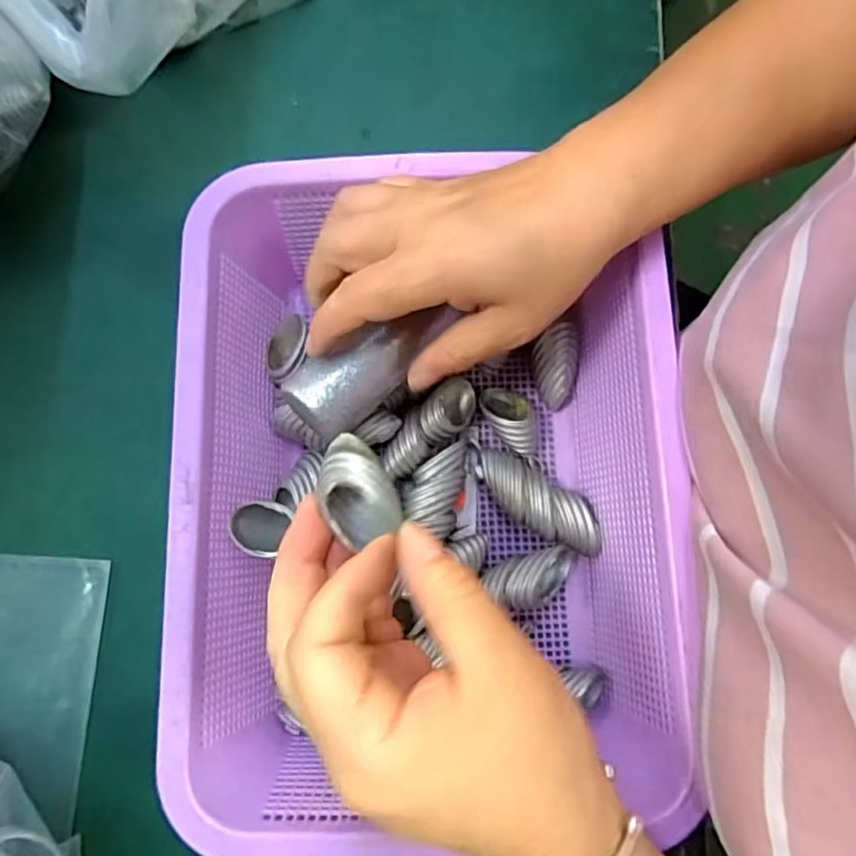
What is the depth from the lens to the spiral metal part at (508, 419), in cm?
33.8
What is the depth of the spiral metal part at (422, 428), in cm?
33.5
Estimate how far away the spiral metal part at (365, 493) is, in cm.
21.1
